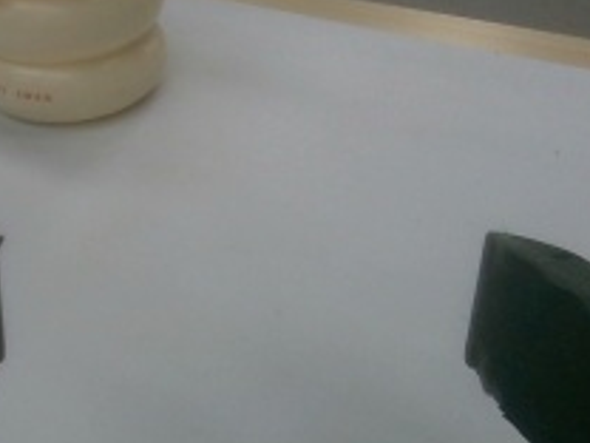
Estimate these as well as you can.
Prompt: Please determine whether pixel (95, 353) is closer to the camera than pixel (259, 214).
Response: yes

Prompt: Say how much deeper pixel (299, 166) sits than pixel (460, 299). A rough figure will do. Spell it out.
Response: two inches

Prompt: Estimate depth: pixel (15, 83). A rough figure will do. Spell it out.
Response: eleven inches

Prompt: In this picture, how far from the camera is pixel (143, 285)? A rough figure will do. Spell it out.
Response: nine inches

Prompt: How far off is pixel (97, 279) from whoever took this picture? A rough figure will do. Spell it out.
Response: nine inches

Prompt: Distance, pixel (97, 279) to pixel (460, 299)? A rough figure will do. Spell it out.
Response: five inches

